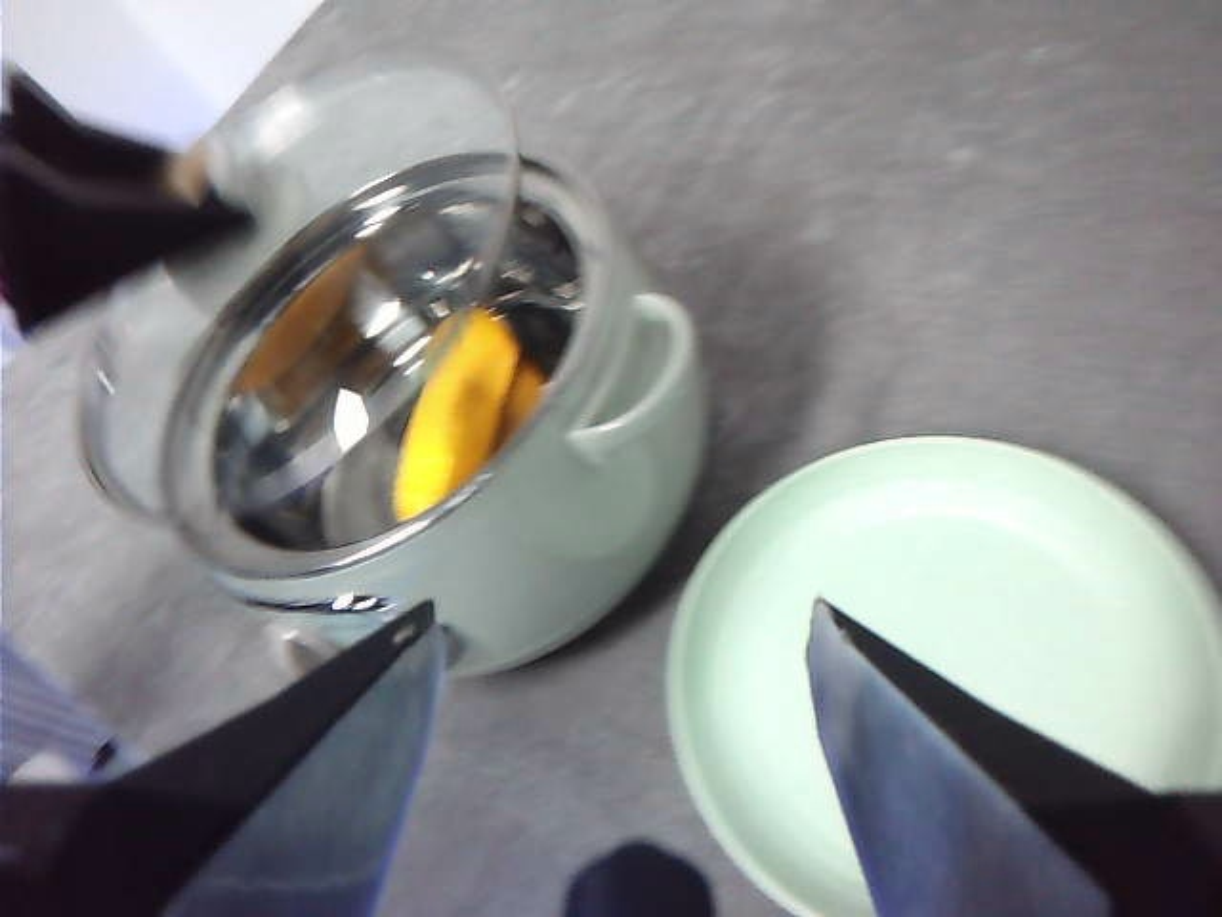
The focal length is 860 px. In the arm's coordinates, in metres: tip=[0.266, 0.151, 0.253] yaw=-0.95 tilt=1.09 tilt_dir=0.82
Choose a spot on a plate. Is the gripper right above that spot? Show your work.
Plate: at (955, 650)
Going straight down, the gripper lands: below the picture
Offset right in the picture ≈ 0.054 m
Offset up in the picture ≈ 0.093 m
Picture right, in the arm's axes = (cos(yaw), sin(yaw)) = (cos(-0.95), sin(-0.95)) = (0.582, -0.813)
Picture up, in the arm's axes = (-sin(yaw), cos(yaw)) = (0.813, 0.582)
Move = offset right * picture right + offset up * picture up = 0.054 * (0.582, -0.813) + 0.093 * (0.813, 0.582) = (0.107, 0.010) m
New position = tip + move = (0.266, 0.151) + (0.107, 0.010) = (0.373, 0.161) m
Length of the move = sqrt(0.107^2 + 0.010^2) = 0.107 m
Lined up (within 0.02 m)? 0.107 >= 0.02, so no
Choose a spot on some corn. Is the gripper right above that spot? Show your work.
Corn: at (459, 411)
Going straight down, the gripper lands: below the picture
Offset right in the picture ≈ -0.146 m
Offset up in the picture ≈ 0.217 m
Picture right, in the arm's axes = (cos(yaw), sin(yaw)) = (cos(-0.95), sin(-0.95)) = (0.582, -0.813)
Picture up, in the arm's axes = (-sin(yaw), cos(yaw)) = (0.813, 0.582)
Move = offset right * picture right + offset up * picture up = -0.146 * (0.582, -0.813) + 0.217 * (0.813, 0.582) = (0.091, 0.245) m
New position = tip + move = (0.266, 0.151) + (0.091, 0.245) = (0.357, 0.396) m
Length of the move = sqrt(0.091^2 + 0.245^2) = 0.261 m
Lined up (within 0.02 m)? 0.261 >= 0.02, so no
